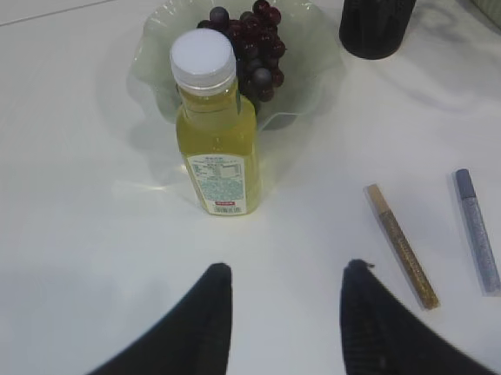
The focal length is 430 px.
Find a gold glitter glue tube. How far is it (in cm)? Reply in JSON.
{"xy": [397, 237], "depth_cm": 41.4}
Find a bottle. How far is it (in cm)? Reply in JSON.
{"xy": [215, 121], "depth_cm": 30.2}
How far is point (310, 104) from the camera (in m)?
0.436
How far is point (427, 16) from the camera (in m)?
0.562
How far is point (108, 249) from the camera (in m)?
0.417
